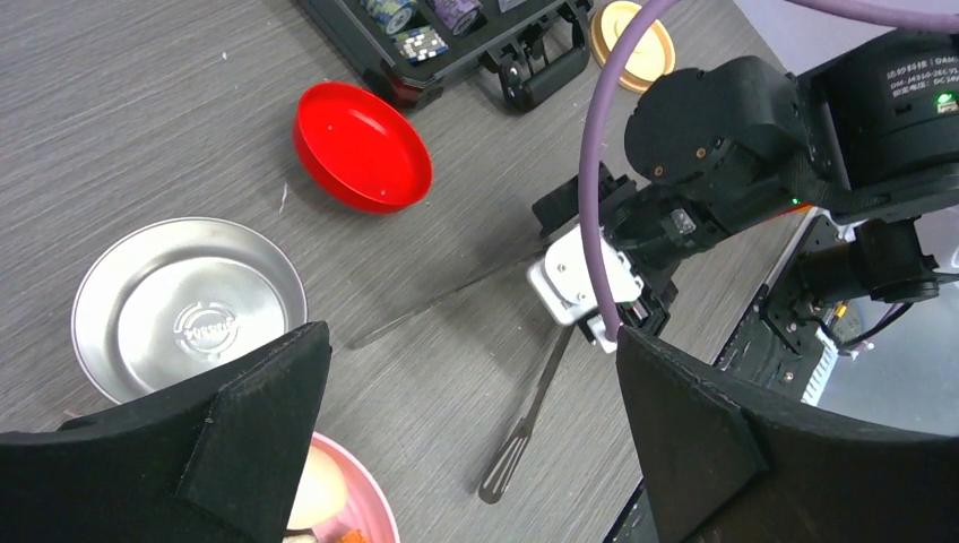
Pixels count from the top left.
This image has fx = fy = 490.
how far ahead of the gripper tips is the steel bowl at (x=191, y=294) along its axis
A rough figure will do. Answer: About 112 mm.
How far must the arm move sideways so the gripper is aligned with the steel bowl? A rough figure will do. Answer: Left 186 mm.
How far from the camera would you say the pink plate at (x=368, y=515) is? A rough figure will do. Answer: About 320 mm.
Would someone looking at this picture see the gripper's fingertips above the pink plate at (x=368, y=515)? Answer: Yes.
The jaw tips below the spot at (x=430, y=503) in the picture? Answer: No.
